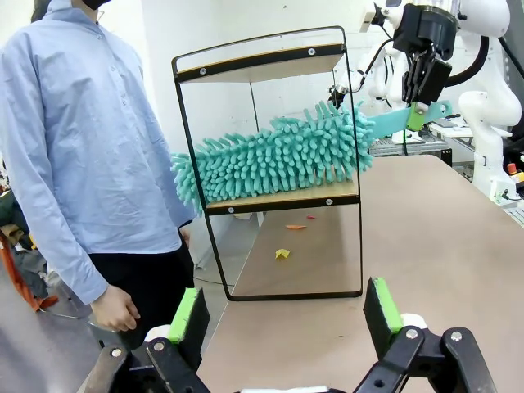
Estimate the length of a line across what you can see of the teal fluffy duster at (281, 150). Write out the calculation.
Real size ≈ 22.4 cm
Edges: (198, 165), (372, 135)
Size in the image = √((372 - 198)² + (165 - 135)²) = 177 px
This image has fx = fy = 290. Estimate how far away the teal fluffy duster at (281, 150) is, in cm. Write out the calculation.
Depth = focal length · real size / size in the image = 290 · 22.4 / 177 = 36.7 cm
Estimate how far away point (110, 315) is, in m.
0.496
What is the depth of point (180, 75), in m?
0.325
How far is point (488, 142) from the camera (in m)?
0.778
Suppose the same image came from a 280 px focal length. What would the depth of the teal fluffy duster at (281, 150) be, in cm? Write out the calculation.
Depth = focal length · real size / size in the image = 280 · 22.4 / 177 = 35.4 cm
